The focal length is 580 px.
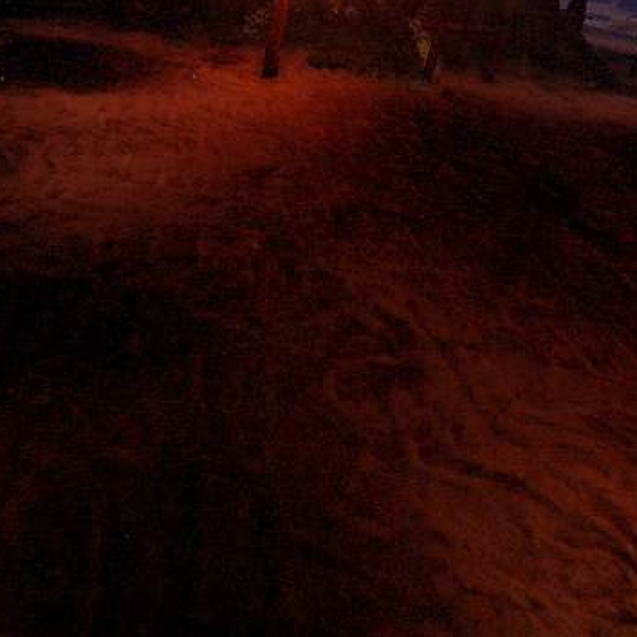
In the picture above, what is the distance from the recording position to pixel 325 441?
8.56 ft

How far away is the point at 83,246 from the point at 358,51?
24.7 ft

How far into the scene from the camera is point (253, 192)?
14.7ft

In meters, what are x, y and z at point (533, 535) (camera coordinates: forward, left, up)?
(2.44, -0.83, -0.83)

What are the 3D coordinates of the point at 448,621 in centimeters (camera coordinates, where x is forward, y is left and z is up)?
(211, -43, -99)

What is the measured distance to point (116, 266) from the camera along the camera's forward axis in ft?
10.9

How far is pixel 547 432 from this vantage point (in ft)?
9.61

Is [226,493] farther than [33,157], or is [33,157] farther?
[33,157]

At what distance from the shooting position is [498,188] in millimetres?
5467

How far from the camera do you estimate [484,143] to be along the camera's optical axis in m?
6.66

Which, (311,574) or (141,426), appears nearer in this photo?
(311,574)

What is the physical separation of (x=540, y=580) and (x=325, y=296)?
177cm

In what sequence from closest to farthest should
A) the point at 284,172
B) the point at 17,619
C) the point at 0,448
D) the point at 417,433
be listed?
the point at 17,619 < the point at 0,448 < the point at 417,433 < the point at 284,172

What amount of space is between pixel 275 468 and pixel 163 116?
4255mm

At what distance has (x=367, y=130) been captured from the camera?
628cm

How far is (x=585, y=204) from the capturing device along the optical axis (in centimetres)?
561

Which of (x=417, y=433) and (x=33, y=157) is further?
(x=33, y=157)

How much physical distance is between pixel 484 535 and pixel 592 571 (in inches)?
15.9

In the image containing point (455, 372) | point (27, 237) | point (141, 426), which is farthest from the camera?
point (27, 237)

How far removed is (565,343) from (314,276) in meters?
1.55

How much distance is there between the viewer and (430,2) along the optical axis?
10235 mm

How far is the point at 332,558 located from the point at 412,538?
1.06 feet

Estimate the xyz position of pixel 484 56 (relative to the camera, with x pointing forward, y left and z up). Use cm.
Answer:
(1131, -337, 536)
